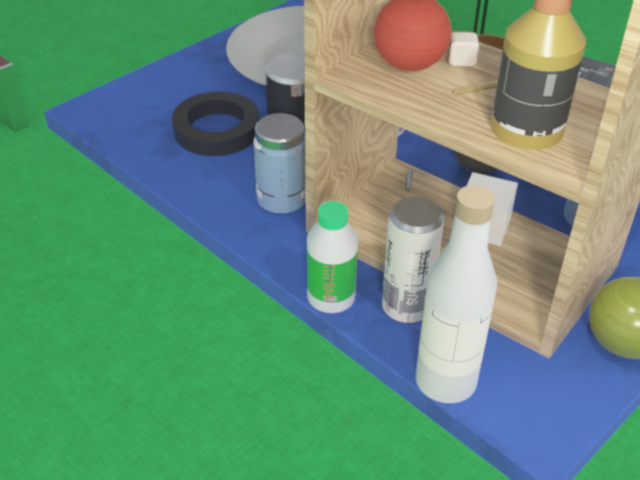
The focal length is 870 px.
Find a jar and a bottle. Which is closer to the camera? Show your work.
Jar: at (280, 163), depth ≈ 97.8 cm
Bottle: at (332, 259), depth ≈ 86.5 cm
Depths: 86.5 < 97.8
Closer to the camera: bottle
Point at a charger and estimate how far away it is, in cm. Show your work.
Pixel: (463, 49)
Opposite edges: (462, 65), (464, 33)
Size in the image = √((464 - 462)² + (65 - 33)²) = 32 px
True size ≈ 3.2 cm
Distance = focal length × true size / size in the image = 870 × 3.2 / 32 = 87.0 cm
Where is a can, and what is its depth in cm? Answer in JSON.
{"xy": [410, 256], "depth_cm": 83.8}
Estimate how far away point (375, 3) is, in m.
0.90
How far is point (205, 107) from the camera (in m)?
1.18
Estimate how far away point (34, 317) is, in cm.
215.0
